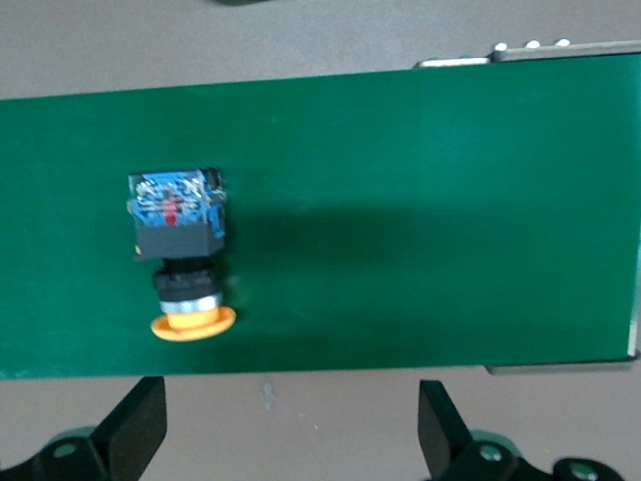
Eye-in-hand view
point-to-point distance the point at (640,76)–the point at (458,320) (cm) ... 14.0
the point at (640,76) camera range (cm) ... 19.2
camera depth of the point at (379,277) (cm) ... 21.4
